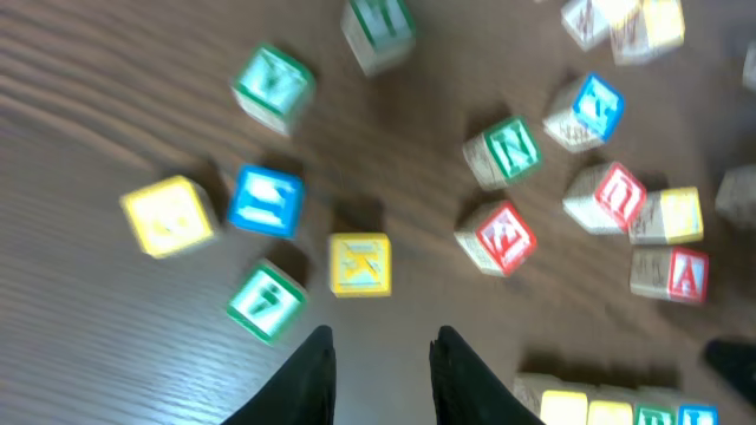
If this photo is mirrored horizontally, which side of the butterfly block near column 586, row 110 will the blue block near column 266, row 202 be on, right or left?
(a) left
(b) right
b
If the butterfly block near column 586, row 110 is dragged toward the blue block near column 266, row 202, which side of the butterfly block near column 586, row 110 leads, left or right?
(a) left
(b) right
a
